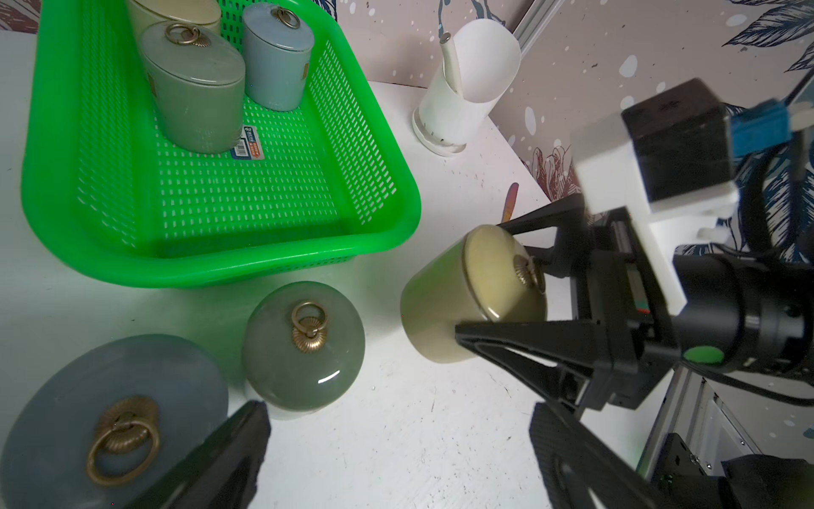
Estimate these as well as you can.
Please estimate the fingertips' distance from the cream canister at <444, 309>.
10.0 cm.
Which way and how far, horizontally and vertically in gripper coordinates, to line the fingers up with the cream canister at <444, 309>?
Right: 2.9 cm, then down: 3.1 cm.
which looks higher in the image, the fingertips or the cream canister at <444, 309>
The cream canister at <444, 309>.
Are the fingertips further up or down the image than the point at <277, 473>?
Up.
